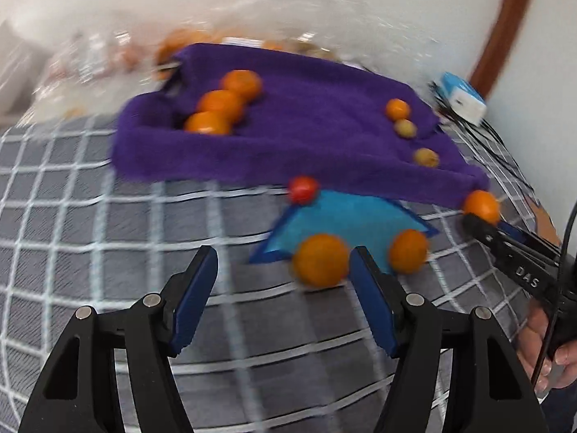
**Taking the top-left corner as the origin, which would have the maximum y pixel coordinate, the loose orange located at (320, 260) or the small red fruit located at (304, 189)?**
the loose orange

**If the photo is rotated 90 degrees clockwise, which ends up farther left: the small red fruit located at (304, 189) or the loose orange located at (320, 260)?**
the loose orange

